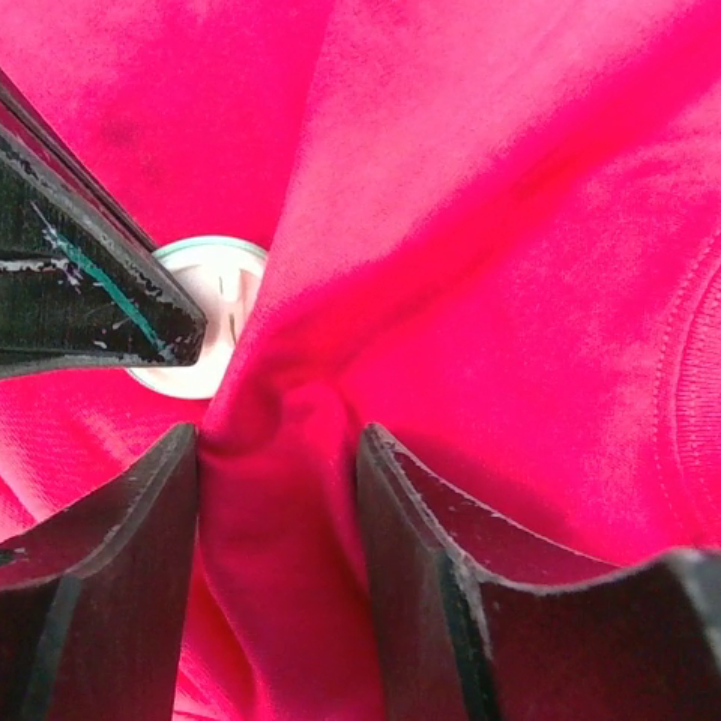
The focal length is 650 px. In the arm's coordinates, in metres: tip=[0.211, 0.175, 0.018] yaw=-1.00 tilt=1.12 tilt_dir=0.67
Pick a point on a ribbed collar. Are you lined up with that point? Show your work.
Ribbed collar: at (703, 376)
Spot straight below the gripper: (276, 435)
Gap right in the image ≈ 0.089 m
Gap up in the image ≈ 0.009 m
Image right, in the arm's axes = (cos(yaw), sin(yaw)) = (cos(-1.00), sin(-1.00)) = (0.540, -0.841)
Image up, in the arm's axes = (-sin(yaw), cos(yaw)) = (0.841, 0.540)
Move = gap right * image right + gap up * image up = 0.089 * (0.540, -0.841) + 0.009 * (0.841, 0.540) = (0.056, -0.070) m
Target = tip + move = (0.211, 0.175) + (0.056, -0.070) = (0.267, 0.105) m
Distance to move = sqrt(0.056^2 + (-0.070)^2) = 0.090 m
Lined up (within 0.02 m)? 0.090 >= 0.02, so no
